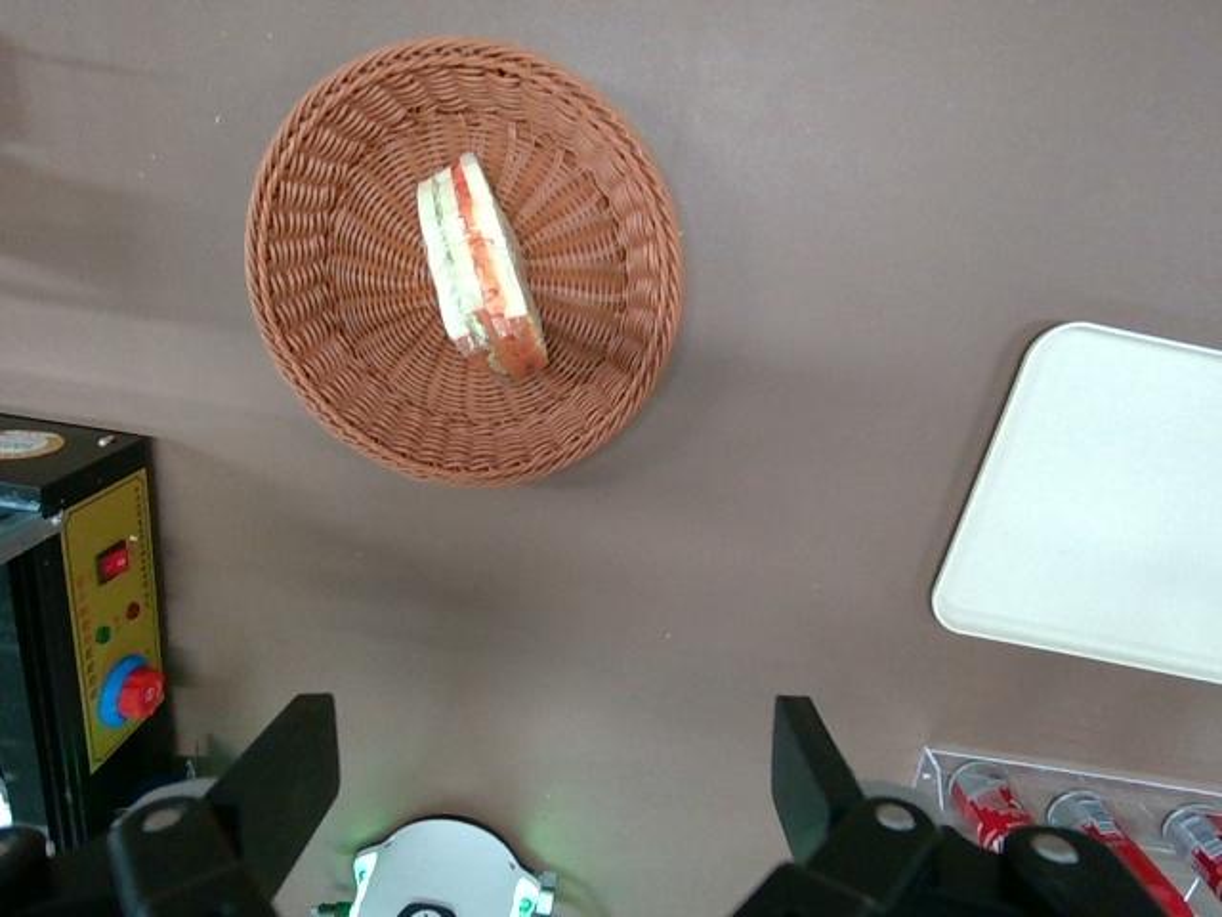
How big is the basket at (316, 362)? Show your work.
True size ~ 28.7 cm
Edges: (463, 41), (463, 482)
Size in the image = 482 - 41 = 441 px
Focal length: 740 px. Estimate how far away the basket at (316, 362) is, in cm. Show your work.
Distance from the camera = focal length * true size / size in the image = 740 * 28.7 / 441 = 48.2 cm
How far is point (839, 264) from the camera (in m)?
0.53
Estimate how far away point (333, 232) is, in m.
0.53
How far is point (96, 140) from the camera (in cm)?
52.7
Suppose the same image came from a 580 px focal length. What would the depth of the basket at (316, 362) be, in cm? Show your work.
Distance from the camera = focal length * true size / size in the image = 580 * 28.7 / 441 = 37.7 cm
